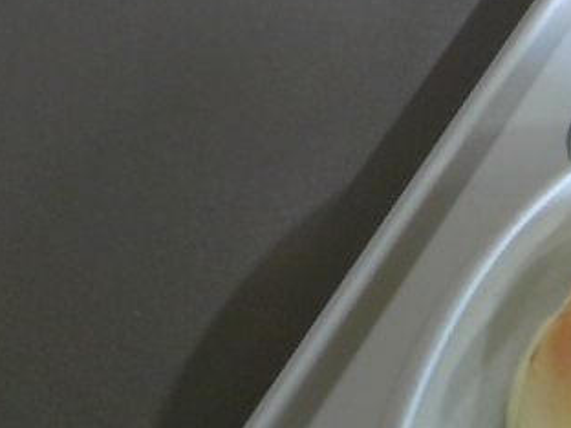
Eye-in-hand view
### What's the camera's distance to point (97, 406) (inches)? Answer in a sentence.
That's 6.5 in.

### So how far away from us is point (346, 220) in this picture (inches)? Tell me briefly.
Roughly 7.4 in from the viewpoint.

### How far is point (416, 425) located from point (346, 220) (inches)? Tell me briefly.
Approximately 1.9 in.

